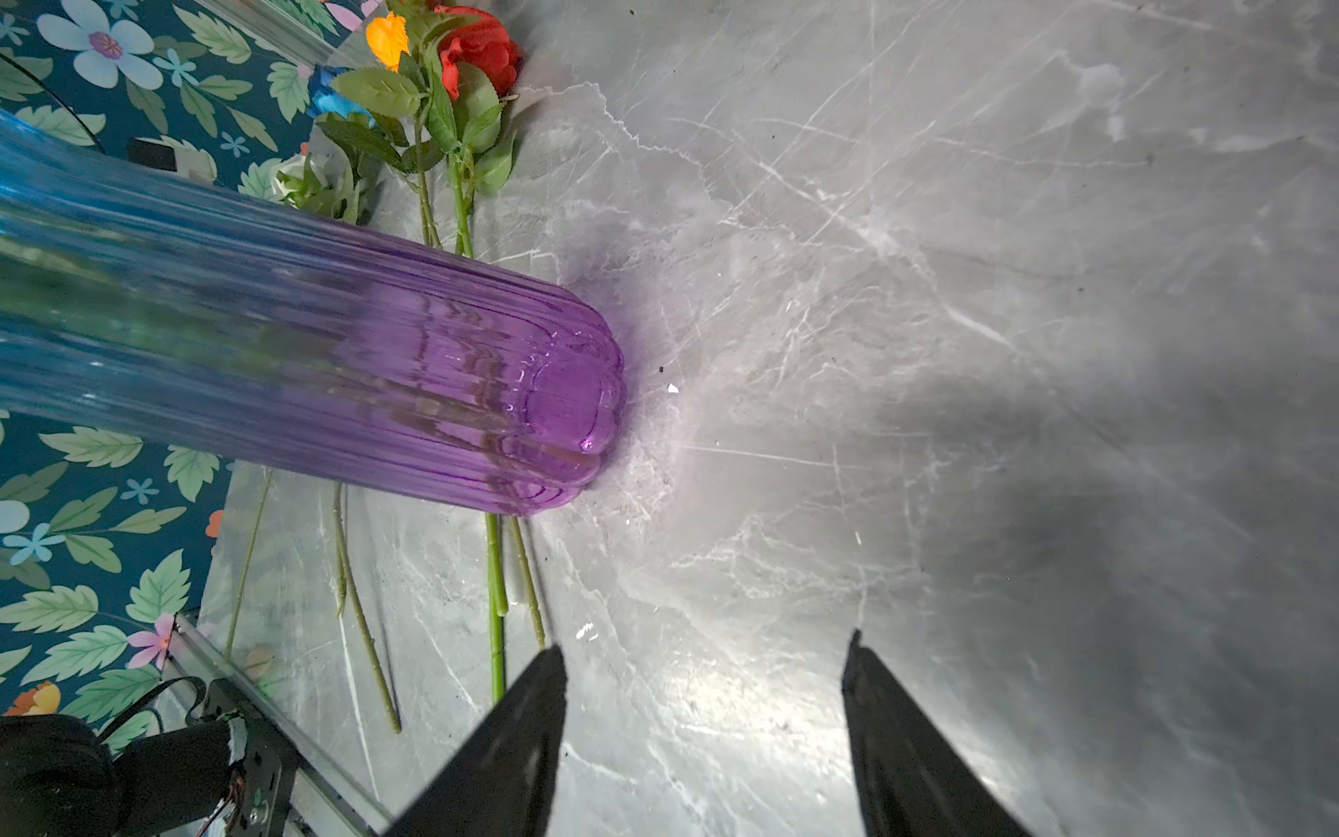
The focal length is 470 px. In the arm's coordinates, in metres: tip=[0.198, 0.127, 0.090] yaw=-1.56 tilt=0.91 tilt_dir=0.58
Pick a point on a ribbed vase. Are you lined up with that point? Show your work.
Ribbed vase: pixel (361, 347)
Spot straight below the gripper: (831, 617)
Error right in the image: about -0.119 m
Error up in the image: about 0.084 m
Image right, in the arm's axes = (cos(yaw), sin(yaw)) = (cos(-1.56), sin(-1.56)) = (0.011, -1.000)
Image up, in the arm's axes = (-sin(yaw), cos(yaw)) = (1.000, 0.011)
Move = error right * image right + error up * image up = -0.119 * (0.011, -1.000) + 0.084 * (1.000, 0.011) = (0.083, 0.120) m
Goal = tip + move = (0.198, 0.127) + (0.083, 0.120) = (0.281, 0.247) m
Distance to move = sqrt(0.083^2 + 0.120^2) = 0.146 m
Lined up (within 0.02 m)? 0.146 >= 0.02, so no
